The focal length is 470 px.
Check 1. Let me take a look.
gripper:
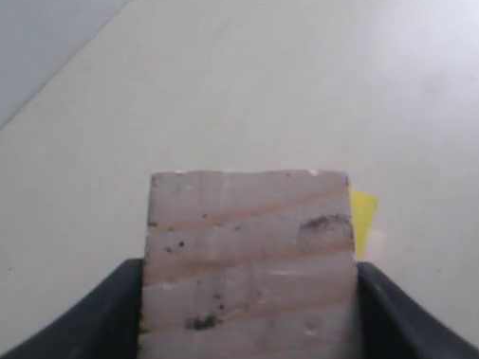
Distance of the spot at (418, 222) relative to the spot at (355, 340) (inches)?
roughly 12.8 in
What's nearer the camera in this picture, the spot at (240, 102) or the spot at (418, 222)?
The spot at (418, 222) is nearer the lens.
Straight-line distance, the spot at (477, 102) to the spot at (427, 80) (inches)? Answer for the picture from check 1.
It comes to 2.1 in.
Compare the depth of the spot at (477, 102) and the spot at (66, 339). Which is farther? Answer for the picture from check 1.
The spot at (477, 102) is further away.
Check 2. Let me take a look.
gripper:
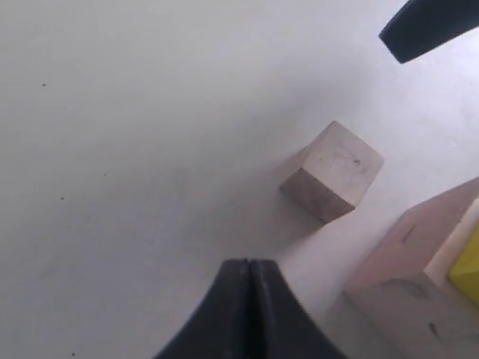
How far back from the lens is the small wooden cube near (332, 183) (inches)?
Maybe 10.2 in.
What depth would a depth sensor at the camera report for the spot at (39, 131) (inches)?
It's roughly 10.4 in from the lens.
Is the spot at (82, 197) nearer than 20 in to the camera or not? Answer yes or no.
yes
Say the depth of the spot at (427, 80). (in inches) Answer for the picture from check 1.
Roughly 18.9 in.
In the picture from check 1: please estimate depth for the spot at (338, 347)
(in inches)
It's roughly 4.0 in from the lens.
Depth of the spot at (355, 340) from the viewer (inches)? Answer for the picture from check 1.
The camera is 4.0 in from the spot at (355, 340).
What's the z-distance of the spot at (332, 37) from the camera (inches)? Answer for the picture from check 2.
It's roughly 13.6 in from the lens.
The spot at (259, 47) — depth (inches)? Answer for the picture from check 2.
It's about 12.8 in away.
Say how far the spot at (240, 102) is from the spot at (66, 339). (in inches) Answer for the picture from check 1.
Around 16.6 in, point to point.
